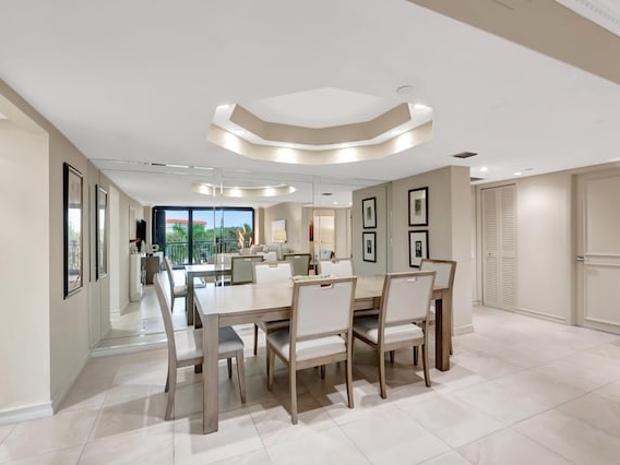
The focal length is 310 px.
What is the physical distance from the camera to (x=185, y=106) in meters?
2.07

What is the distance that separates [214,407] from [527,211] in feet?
16.9

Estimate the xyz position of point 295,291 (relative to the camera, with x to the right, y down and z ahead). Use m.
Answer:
(-0.10, 0.41, 2.15)

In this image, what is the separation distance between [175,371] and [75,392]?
118 cm

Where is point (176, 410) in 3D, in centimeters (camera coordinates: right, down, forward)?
(-103, 137, 237)

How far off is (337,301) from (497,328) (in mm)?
3210

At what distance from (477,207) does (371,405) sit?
4487 millimetres

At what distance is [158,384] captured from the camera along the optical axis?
111 inches

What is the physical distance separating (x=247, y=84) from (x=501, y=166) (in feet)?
11.9

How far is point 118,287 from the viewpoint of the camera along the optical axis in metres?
4.58

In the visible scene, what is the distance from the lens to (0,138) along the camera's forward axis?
7.27ft

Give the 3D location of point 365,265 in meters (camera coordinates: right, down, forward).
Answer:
(0.96, 0.58, 5.33)

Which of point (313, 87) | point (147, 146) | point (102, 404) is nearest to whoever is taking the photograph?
point (313, 87)

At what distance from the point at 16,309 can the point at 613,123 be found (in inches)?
187

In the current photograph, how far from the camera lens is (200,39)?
1.34 meters

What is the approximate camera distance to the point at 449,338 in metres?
3.00

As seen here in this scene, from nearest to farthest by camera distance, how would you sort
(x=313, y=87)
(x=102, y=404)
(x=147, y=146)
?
1. (x=313, y=87)
2. (x=102, y=404)
3. (x=147, y=146)

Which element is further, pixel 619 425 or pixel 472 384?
pixel 472 384

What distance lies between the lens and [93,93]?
72.6 inches

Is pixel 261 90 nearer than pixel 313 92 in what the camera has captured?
Yes

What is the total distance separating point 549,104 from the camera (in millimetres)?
2029

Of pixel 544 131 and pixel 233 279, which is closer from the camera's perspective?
pixel 544 131

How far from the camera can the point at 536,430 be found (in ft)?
6.80
